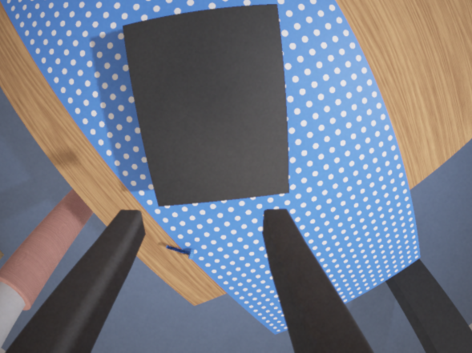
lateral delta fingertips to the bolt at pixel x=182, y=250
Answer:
Just about 3.7cm left.
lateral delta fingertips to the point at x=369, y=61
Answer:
Just about 15.0cm right.
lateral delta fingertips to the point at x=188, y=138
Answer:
Just about 1.7cm left.
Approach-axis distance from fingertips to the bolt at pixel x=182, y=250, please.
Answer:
I'd say 13.8cm.
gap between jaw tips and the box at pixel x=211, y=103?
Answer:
10.4cm away.
